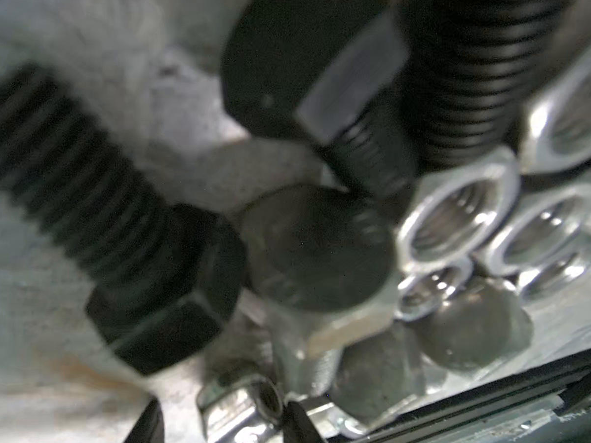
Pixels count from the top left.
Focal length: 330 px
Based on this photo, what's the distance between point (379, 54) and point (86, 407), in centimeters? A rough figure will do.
~9 cm
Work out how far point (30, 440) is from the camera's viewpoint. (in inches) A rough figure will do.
About 3 in.
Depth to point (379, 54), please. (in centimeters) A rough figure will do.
That's 3 cm.
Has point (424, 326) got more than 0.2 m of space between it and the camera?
nope
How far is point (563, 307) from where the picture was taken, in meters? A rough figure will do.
0.17 m, roughly.
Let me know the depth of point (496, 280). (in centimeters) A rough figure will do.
Its depth is about 9 cm.
